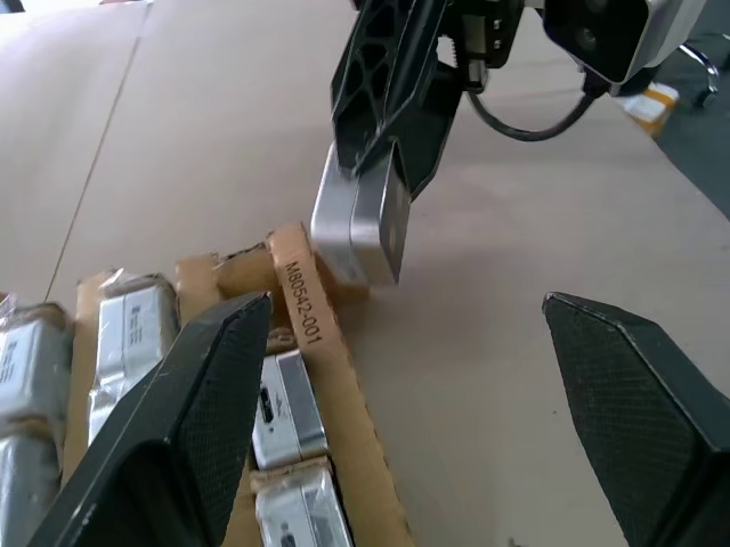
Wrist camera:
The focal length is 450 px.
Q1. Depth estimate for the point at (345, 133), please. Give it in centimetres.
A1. 14.0 centimetres

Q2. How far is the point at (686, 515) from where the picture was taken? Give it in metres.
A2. 0.062 metres

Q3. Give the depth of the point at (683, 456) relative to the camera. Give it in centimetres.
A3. 6.0 centimetres

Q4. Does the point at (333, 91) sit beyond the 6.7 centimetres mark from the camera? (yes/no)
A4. yes

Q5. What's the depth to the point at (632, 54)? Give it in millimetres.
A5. 146 millimetres

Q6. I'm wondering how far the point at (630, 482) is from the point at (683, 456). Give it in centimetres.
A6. 1.3 centimetres

